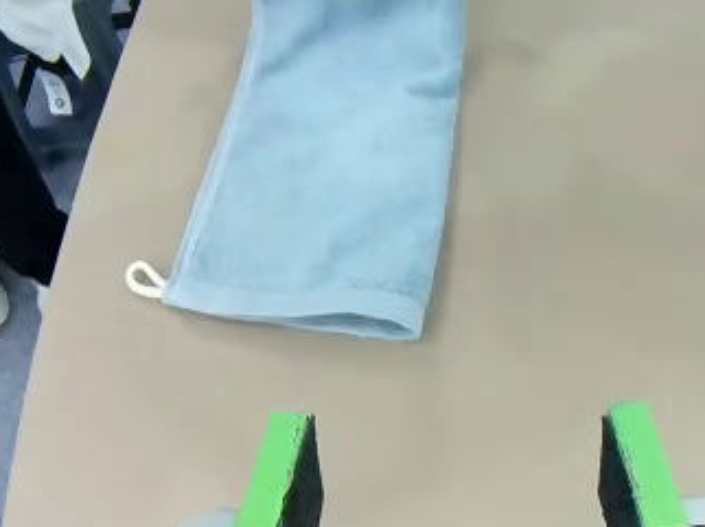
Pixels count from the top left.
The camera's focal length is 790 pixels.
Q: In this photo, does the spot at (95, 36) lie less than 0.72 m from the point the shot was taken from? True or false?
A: false
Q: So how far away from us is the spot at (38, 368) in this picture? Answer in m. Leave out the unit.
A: 0.502
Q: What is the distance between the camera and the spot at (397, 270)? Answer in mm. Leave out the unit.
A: 506
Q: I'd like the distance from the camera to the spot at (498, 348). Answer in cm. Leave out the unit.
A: 47.5
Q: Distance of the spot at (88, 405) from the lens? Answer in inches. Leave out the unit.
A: 19.1
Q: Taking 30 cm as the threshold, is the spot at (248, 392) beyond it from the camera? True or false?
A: true
